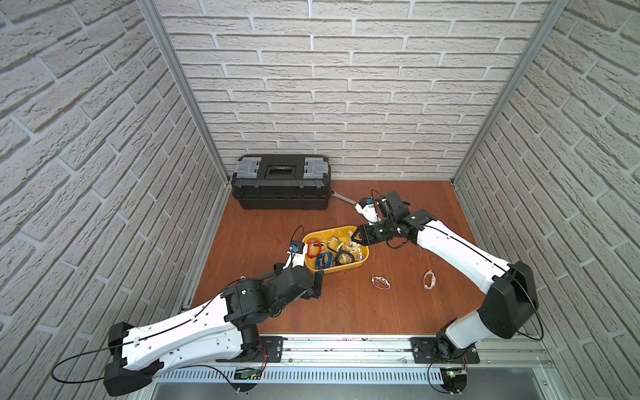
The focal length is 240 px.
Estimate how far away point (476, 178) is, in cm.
111.0
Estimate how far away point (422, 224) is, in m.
0.58
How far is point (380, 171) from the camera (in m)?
1.24
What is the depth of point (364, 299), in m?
0.86
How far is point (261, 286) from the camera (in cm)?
53.3
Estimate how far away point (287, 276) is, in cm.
49.9
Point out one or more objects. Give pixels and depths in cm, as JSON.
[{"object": "black grey toolbox", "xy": [286, 181], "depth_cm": 97.8}]
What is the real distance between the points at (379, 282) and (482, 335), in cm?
38.5
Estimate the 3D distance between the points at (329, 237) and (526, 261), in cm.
69.3
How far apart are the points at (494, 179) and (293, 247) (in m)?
0.88
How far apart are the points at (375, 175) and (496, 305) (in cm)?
89.0
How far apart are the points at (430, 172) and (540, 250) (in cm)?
59.0
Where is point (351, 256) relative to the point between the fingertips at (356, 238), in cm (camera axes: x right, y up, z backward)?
-1.0, -8.0, -7.3
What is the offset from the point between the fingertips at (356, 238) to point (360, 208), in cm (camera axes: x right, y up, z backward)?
0.6, 10.4, 5.1
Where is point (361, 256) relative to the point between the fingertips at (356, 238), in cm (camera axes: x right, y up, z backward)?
2.9, -8.2, -8.9
